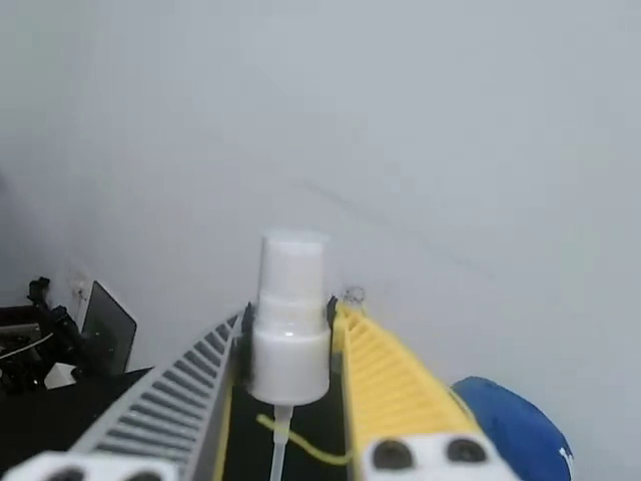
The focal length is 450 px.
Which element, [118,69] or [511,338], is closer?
[511,338]

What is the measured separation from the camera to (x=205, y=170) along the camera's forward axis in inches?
38.39

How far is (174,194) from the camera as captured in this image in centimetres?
104.8

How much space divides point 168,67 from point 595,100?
2.790ft

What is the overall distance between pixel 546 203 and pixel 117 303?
106.8cm

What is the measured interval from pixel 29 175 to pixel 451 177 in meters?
1.380

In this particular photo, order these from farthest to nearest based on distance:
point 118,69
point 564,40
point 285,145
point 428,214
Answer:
1. point 118,69
2. point 285,145
3. point 428,214
4. point 564,40

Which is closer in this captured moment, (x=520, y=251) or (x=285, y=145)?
(x=520, y=251)

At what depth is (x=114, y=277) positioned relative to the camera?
1241mm

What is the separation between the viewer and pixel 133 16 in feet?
3.604

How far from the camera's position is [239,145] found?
0.905 meters

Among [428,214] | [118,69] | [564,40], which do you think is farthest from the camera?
[118,69]

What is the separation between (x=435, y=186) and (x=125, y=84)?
85.6cm

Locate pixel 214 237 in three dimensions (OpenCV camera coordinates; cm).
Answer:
(-20.3, 0.5, 97.3)

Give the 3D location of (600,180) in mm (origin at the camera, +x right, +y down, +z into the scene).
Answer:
(331, -62, 521)

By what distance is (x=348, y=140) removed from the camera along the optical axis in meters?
0.742

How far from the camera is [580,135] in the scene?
528mm

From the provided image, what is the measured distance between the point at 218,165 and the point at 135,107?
1.098ft

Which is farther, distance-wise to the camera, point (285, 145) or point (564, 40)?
point (285, 145)

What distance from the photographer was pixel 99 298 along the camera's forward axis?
4.199 ft

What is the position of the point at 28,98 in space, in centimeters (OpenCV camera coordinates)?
(-87.4, -42.5, 142.1)

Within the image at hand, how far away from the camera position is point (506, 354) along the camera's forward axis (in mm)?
611

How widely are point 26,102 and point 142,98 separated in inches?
23.43
